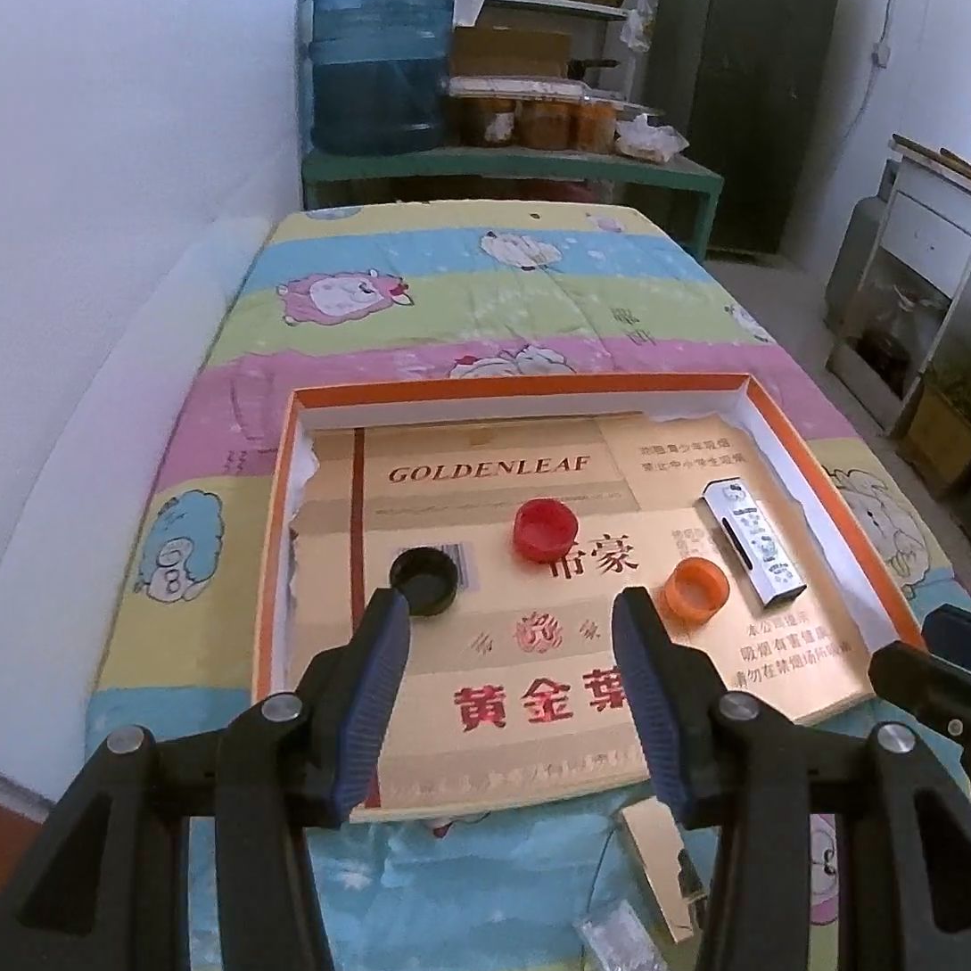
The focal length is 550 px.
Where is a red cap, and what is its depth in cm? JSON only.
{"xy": [546, 529], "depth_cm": 26.5}
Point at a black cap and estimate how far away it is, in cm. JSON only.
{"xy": [423, 579], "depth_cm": 23.6}
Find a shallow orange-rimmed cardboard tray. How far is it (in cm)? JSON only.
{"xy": [522, 384], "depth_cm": 32.5}
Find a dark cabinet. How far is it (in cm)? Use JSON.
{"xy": [743, 78], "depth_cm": 151.6}
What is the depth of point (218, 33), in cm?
32.8
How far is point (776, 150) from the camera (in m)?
1.747
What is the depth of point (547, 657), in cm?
22.6
